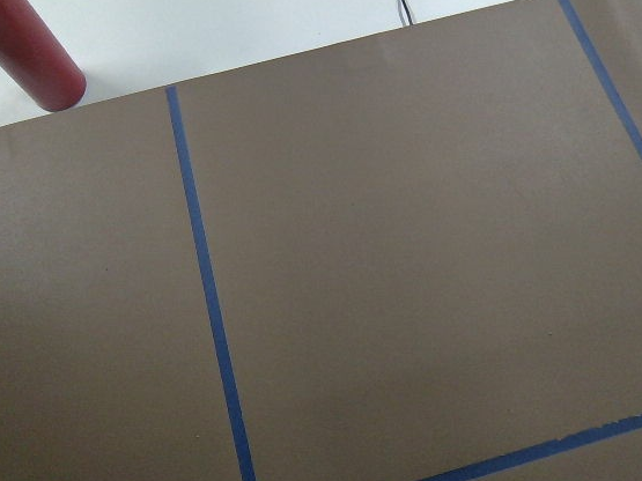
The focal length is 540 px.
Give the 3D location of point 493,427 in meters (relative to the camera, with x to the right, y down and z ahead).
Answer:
(0.132, 0.143, 0.410)

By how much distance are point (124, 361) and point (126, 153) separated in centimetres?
19.0

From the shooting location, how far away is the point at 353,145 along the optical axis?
492 mm

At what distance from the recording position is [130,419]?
42.4 cm

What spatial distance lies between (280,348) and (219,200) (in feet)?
0.469

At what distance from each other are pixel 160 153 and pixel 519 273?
13.23 inches

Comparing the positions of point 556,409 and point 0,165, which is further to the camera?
point 0,165

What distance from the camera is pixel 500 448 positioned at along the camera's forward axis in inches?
15.93

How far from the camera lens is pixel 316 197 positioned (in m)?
0.477

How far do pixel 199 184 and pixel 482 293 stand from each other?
0.867ft

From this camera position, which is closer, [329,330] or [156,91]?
[329,330]

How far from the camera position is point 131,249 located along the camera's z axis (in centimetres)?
46.9

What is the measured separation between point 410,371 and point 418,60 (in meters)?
0.294

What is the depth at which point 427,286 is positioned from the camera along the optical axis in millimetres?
447

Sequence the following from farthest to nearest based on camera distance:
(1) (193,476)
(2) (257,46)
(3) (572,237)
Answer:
1. (2) (257,46)
2. (3) (572,237)
3. (1) (193,476)

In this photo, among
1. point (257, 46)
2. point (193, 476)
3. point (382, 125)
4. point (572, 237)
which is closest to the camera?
point (193, 476)

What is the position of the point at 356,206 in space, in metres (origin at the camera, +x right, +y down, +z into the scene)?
(0.032, -0.030, 0.472)

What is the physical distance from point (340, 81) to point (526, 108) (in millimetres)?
176

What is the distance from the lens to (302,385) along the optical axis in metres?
0.426

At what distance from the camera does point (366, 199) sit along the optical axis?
1.557ft

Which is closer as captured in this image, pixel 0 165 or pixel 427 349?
pixel 427 349

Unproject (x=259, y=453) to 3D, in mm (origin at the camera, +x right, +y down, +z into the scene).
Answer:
(-47, 162, 412)

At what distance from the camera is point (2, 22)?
19.60 inches
